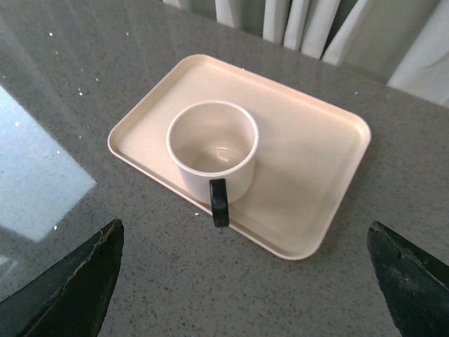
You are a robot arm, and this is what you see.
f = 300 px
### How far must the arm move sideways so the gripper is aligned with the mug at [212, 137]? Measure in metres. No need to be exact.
It comes to 0.02 m left.

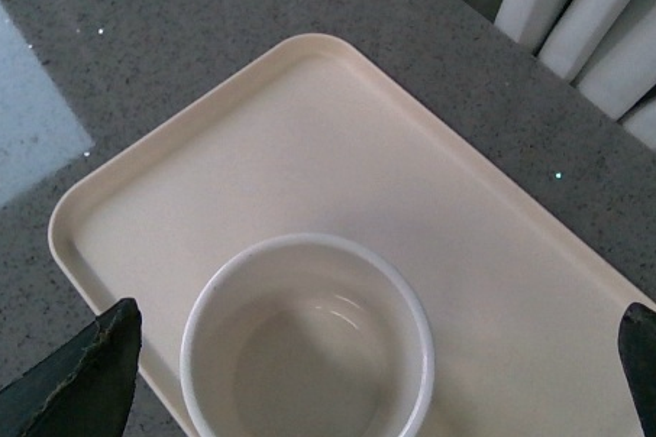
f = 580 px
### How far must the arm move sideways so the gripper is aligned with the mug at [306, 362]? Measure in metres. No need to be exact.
It comes to 0.02 m left.

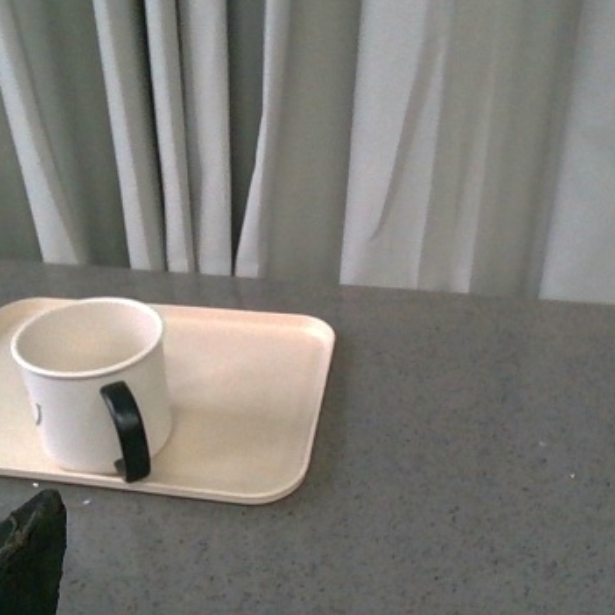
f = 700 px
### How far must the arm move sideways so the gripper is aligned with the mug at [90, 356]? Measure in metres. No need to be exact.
It comes to 0.16 m left.

